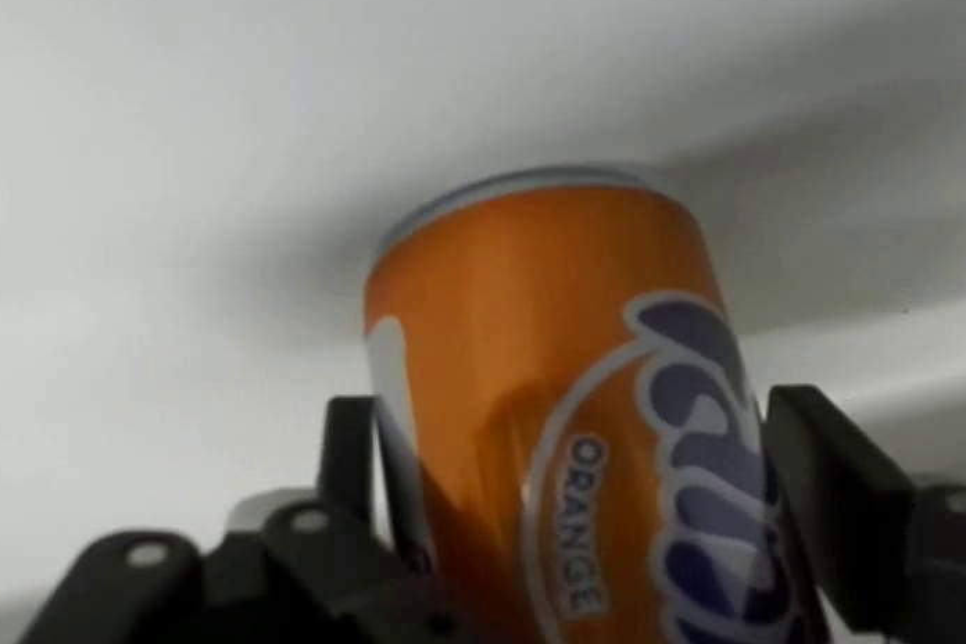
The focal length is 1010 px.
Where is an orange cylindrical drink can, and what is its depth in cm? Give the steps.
Pixel: (580, 408)
Opposite edges: (406, 479), (750, 386)
Span in pixels = √((750 − 406)² + (479 − 386)²) = 356 px
Real span ≈ 5.1 cm
Depth = focal length × real span / span in pixels = 1010 × 5.1 / 356 = 14.5 cm
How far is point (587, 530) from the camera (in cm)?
12.8
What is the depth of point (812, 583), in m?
0.14
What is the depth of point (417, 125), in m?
0.13
